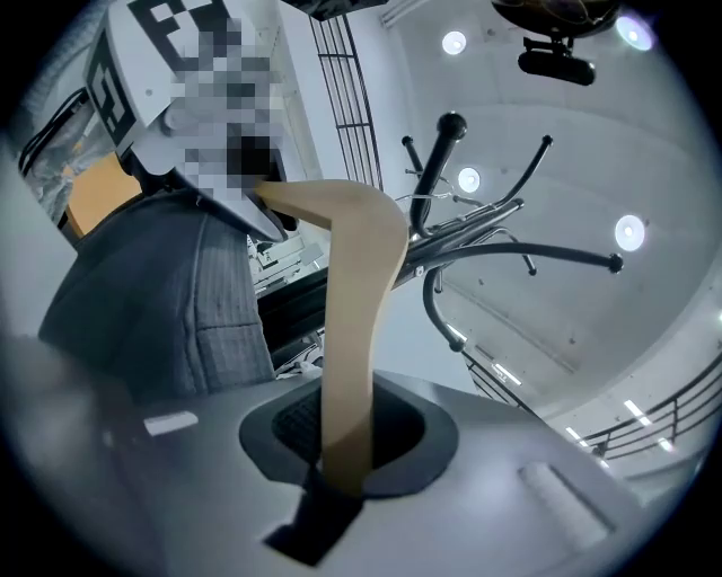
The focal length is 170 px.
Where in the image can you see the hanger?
(355,316)

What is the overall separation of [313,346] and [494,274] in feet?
16.442

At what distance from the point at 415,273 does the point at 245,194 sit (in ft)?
0.539

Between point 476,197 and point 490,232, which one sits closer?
point 490,232

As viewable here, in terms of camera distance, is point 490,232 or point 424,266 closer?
point 424,266

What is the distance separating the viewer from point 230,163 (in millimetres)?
87

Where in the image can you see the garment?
(159, 303)

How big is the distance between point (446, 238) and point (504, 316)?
245.41 inches

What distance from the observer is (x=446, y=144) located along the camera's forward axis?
0.305ft

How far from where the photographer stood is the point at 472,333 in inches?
214.39

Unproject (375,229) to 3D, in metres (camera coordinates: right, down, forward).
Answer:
(0.010, -0.036, 0.107)

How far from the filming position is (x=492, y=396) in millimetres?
2851

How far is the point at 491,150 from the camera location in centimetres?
258.5

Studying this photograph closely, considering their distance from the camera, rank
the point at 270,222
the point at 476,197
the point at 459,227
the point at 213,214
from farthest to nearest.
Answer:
the point at 476,197, the point at 459,227, the point at 270,222, the point at 213,214

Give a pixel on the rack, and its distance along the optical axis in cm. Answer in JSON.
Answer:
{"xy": [460, 233], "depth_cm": 19.3}

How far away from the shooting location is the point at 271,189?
0.119 m

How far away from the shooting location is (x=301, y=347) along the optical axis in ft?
7.271

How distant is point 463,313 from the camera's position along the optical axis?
550.3 cm

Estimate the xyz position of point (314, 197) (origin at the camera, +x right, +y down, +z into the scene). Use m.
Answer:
(-0.034, -0.064, 0.114)
